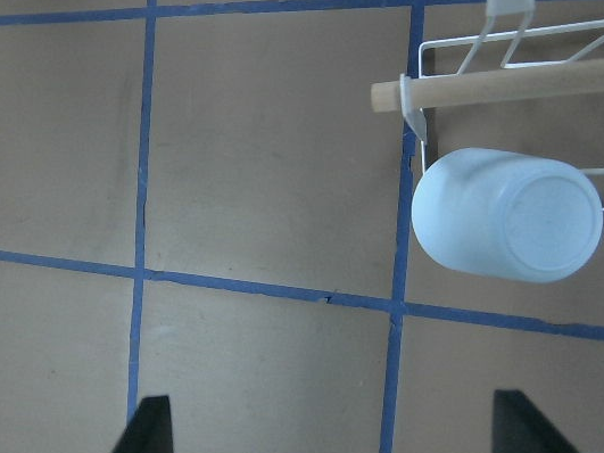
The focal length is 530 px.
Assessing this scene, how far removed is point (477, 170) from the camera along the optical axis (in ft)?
0.89

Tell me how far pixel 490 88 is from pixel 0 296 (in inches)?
20.47

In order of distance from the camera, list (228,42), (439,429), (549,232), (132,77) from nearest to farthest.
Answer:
(549,232)
(439,429)
(228,42)
(132,77)

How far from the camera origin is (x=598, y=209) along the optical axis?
0.25m

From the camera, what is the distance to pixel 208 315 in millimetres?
473

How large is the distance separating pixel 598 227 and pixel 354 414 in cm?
26.3

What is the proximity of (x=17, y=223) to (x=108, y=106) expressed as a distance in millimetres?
158

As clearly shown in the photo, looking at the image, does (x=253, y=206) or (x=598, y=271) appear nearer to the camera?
(x=598, y=271)

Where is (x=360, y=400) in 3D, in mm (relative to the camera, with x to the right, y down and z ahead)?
(47, 142, 437)

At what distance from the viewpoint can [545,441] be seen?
119mm

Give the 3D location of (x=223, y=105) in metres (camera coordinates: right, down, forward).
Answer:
(-0.069, -0.106, 0.459)

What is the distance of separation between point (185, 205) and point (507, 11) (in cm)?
31.6

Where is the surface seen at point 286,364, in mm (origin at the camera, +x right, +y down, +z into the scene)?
(-14, 118, 454)

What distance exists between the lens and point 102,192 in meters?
0.50

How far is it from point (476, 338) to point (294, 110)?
0.759 feet

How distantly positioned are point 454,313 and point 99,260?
1.073ft

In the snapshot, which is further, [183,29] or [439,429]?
[183,29]

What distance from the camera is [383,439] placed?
1.418ft

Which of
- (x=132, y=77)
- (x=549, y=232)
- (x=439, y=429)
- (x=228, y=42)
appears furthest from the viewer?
(x=132, y=77)

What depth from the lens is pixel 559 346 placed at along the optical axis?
39.1cm

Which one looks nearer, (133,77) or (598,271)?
(598,271)

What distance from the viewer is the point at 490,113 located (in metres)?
0.40

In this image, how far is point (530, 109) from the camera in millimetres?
387
